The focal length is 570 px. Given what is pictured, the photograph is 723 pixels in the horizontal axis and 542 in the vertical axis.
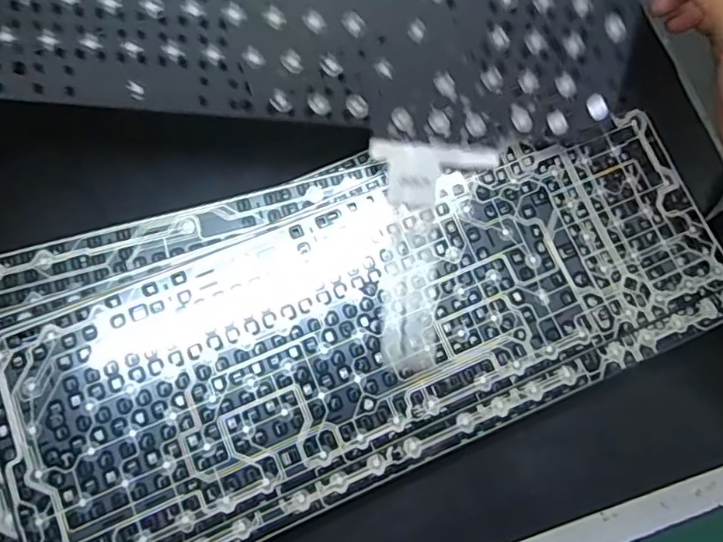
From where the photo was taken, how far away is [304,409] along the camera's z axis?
276 millimetres

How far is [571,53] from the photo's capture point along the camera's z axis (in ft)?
0.915

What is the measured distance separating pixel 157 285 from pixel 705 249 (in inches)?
11.33

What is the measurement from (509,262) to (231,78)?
16.9 cm

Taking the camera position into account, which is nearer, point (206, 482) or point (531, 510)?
point (206, 482)

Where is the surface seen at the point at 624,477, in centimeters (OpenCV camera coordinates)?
(13.8, 10.8, 31.0)

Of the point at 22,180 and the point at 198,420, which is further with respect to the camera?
the point at 22,180

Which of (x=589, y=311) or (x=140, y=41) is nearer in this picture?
(x=140, y=41)

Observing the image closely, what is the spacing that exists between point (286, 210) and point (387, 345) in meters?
0.087

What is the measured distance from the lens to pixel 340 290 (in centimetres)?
28.9

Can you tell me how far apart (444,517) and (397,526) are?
2.4 cm

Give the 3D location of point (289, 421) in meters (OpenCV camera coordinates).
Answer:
(-0.034, 0.070, 0.274)

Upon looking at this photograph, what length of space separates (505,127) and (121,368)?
0.730ft

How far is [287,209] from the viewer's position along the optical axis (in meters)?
0.301

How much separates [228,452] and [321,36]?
201 millimetres

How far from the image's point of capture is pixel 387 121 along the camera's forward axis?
28.5 cm

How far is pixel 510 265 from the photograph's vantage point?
0.300m

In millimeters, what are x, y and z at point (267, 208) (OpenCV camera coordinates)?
(-50, -34, 300)

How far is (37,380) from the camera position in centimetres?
26.8

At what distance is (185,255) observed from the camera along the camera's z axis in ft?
0.949

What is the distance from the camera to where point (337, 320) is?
0.285 metres
